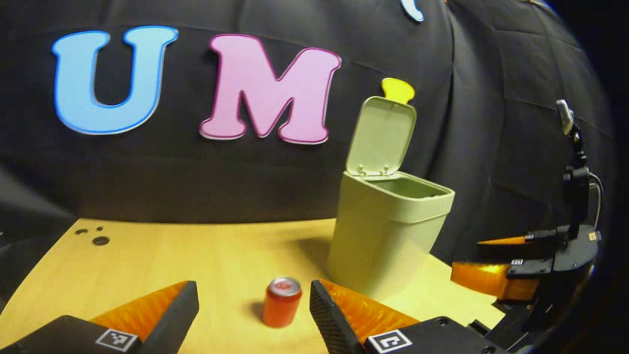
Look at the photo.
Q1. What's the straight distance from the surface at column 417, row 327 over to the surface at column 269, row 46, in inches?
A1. 25.4 inches

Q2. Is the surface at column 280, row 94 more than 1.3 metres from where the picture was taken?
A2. No

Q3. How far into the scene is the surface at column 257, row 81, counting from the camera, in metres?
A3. 0.548 metres

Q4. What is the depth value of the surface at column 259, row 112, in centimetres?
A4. 58.5 centimetres

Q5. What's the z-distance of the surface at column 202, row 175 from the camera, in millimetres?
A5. 592 millimetres

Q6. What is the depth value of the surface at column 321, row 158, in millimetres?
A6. 728 millimetres

